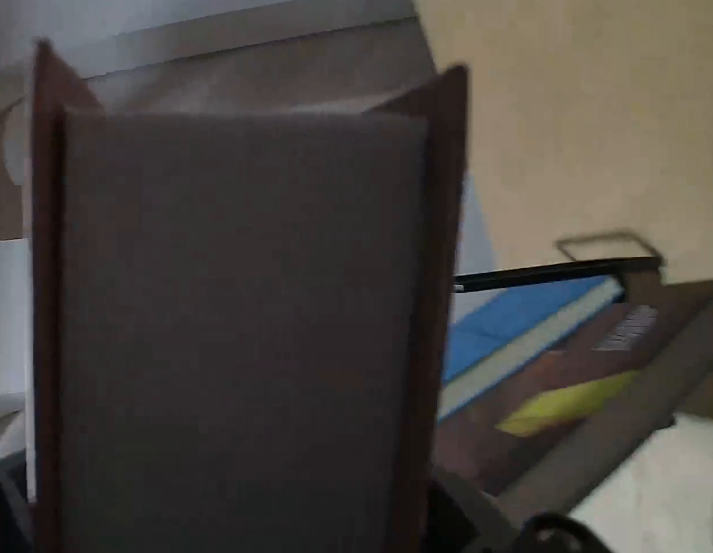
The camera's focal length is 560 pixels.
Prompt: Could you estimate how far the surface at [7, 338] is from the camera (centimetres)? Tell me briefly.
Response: The z-distance from the camera to the surface at [7, 338] is 143.2 centimetres.

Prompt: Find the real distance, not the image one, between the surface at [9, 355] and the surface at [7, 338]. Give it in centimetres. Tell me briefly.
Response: Taking depth into account, the surface at [9, 355] and the surface at [7, 338] are 5.5 centimetres apart.

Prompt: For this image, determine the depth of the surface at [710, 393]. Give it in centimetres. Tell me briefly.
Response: The z-distance from the camera to the surface at [710, 393] is 35.4 centimetres.

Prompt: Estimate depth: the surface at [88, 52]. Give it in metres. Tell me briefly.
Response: The camera sees the surface at [88, 52] at a depth of 1.896 metres.

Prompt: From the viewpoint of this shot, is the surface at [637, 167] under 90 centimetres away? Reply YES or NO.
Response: YES

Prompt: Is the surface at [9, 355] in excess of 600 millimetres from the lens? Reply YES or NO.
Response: YES

